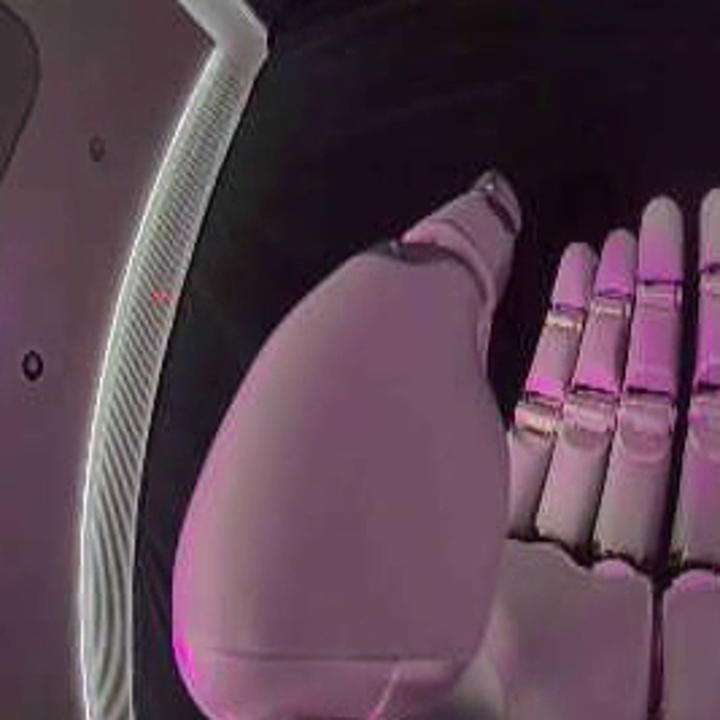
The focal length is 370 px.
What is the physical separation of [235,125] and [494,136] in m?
1.144

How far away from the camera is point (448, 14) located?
81.8cm

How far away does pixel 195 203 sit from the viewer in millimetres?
1300

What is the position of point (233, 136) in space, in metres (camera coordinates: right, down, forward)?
(-0.552, -0.708, 1.371)

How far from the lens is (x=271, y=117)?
48.03 inches

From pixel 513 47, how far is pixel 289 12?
3.791ft

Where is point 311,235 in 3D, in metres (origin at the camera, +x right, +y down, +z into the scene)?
(-0.131, -0.252, 0.931)

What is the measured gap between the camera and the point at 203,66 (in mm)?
1313

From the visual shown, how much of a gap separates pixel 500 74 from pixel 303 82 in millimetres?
750

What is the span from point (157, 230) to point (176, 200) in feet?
0.373

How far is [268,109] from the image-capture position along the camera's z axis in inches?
49.21

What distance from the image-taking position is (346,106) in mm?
972

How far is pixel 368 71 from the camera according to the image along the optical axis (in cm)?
95.6

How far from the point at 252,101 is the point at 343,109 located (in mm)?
619

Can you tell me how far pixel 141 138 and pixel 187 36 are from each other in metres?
0.412

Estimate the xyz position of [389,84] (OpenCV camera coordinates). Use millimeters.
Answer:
(54, -598, 887)

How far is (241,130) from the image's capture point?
1339mm

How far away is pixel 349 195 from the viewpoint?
88.2 cm
